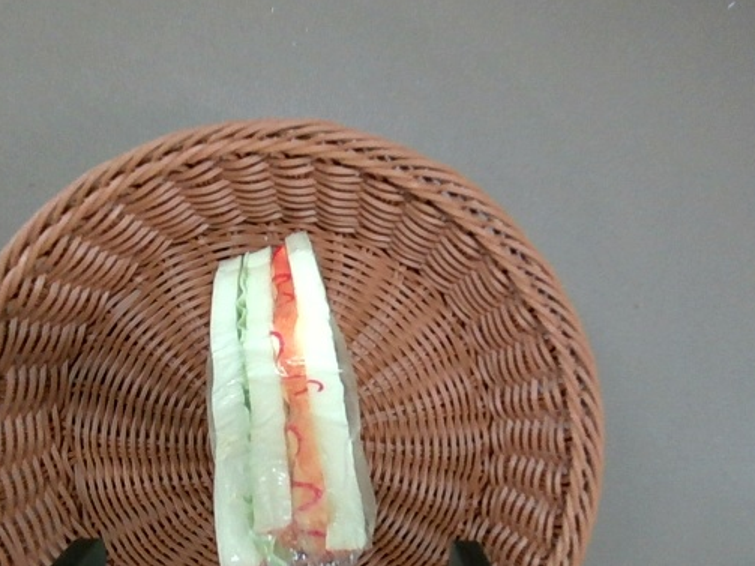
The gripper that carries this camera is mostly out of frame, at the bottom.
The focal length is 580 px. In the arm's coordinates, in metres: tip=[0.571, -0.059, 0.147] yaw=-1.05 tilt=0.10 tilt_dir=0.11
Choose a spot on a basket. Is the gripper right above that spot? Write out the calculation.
Basket: pixel (68, 385)
Where the gripper would land: (284, 526)
Gap right in the image: about -0.111 m
Gap up in the image: about 0.032 m
Image right, in the arm's axes = (cos(yaw), sin(yaw)) = (cos(-1.05), sin(-1.05)) = (0.498, -0.867)
Image up, in the arm's axes = (-sin(yaw), cos(yaw)) = (0.867, 0.498)
Move = gap right * image right + gap up * image up = -0.111 * (0.498, -0.867) + 0.032 * (0.867, 0.498) = (-0.028, 0.112) m
Goal = tip + move = (0.571, -0.059) + (-0.028, 0.112) = (0.543, 0.053) m
Distance to move = sqrt((-0.028)^2 + 0.112^2) = 0.115 m
Lined up (within 0.02 m)? 0.115 >= 0.02, so no
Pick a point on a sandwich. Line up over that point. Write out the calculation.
Sandwich: pixel (288, 422)
Where the gripper would land: (284, 526)
Gap right in the image: about 0.002 m
Gap up in the image: about 0.029 m
Image right, in the arm's axes = (cos(yaw), sin(yaw)) = (cos(-1.05), sin(-1.05)) = (0.498, -0.867)
Image up, in the arm's axes = (-sin(yaw), cos(yaw)) = (0.867, 0.498)
Move = gap right * image right + gap up * image up = 0.002 * (0.498, -0.867) + 0.029 * (0.867, 0.498) = (0.026, 0.013) m
Goal = tip + move = (0.571, -0.059) + (0.026, 0.013) = (0.597, -0.046) m
Distance to move = sqrt(0.026^2 + 0.013^2) = 0.029 m
Lined up to begin with (within 0.02 m)? 0.029 >= 0.02, so no
